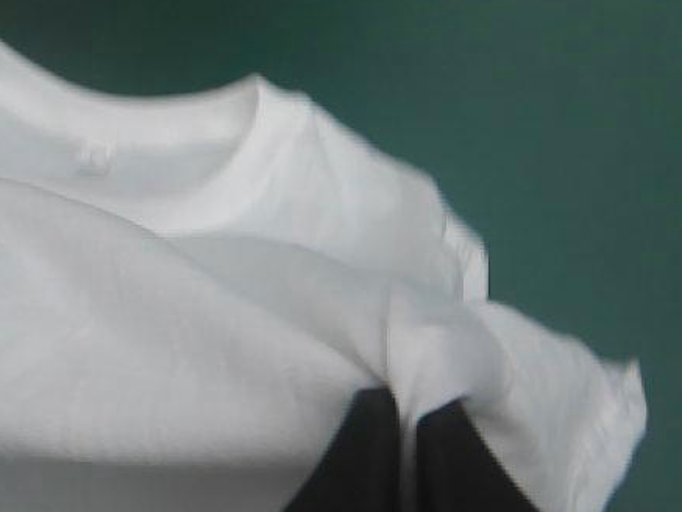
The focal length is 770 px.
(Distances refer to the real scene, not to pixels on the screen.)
distance between point (473, 189) and point (660, 475) ... 16cm
depth to point (631, 328) ... 35cm
point (660, 475) camera distance ... 34cm
point (593, 283) to point (645, 32) straight line ... 14cm
more distant: point (464, 430) or point (593, 283) ... point (593, 283)
point (453, 195) observed depth ... 38cm
camera-to-point (473, 189) distance ... 38cm
